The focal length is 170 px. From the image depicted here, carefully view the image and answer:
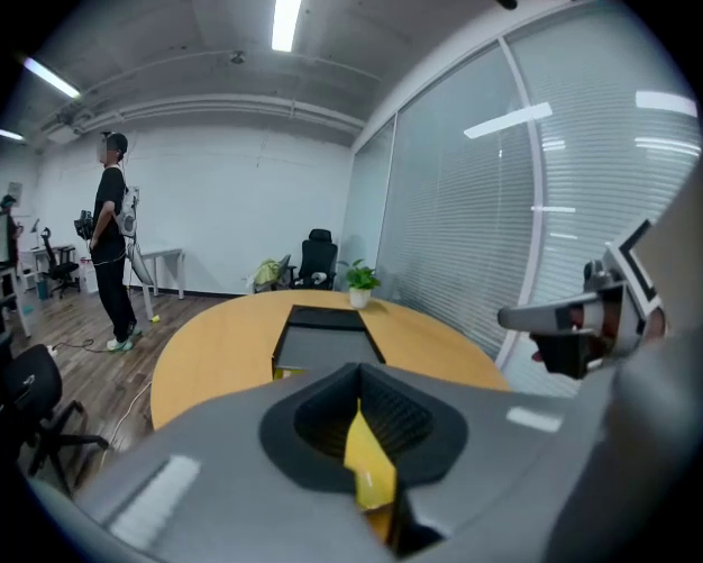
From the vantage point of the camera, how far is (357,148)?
6.812 feet

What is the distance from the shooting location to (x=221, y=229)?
202.4 centimetres

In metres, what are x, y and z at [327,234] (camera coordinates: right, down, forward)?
(-0.348, -0.680, 2.370)

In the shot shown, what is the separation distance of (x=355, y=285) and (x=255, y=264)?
2.16 meters

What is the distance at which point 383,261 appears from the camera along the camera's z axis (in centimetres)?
134.1

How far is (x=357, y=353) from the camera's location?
33.4 centimetres

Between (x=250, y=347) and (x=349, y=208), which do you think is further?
(x=349, y=208)

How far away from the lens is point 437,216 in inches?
33.35

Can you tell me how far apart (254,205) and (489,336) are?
2816 mm

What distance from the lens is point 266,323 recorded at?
1.646ft

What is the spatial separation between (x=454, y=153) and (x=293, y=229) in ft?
7.22

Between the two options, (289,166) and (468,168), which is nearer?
(468,168)

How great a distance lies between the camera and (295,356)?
0.29m

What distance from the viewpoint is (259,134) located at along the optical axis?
6.065 feet

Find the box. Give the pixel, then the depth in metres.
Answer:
[325,341], 0.366 metres

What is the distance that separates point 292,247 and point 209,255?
125.9 centimetres

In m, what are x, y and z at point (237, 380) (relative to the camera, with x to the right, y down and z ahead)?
(-0.221, 0.193, 0.266)

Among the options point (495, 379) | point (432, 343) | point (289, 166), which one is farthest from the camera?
point (289, 166)
